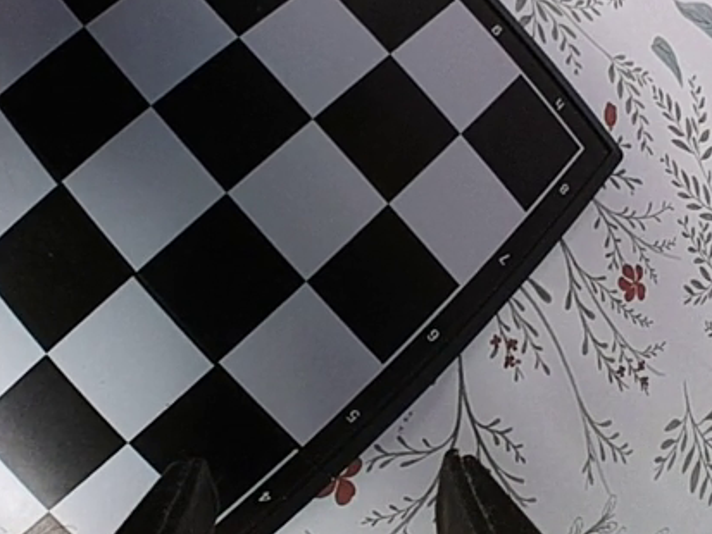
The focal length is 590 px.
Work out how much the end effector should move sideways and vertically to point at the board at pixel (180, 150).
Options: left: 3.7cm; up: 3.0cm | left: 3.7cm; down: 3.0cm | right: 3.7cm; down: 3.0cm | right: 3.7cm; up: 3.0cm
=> left: 3.7cm; up: 3.0cm
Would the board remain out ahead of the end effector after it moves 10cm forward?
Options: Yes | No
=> No
